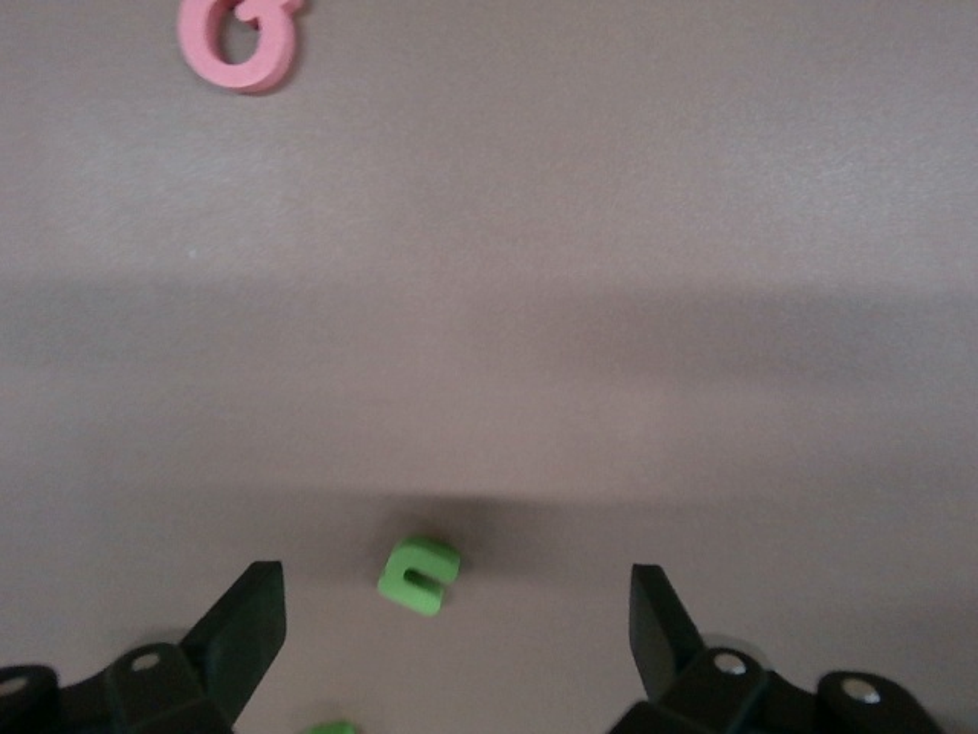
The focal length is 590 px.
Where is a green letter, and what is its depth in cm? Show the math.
Position in the image: (417, 574)
Edges: (403, 605), (436, 539)
Apparent size = √((436 - 403)² + (605 - 539)²) = 74 px
Actual size ≈ 2.6 cm
Depth = focal length × actual size / apparent size = 590 × 2.6 / 74 = 20.7 cm
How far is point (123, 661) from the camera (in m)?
0.105
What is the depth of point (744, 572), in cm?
21.5
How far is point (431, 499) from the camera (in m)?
0.213
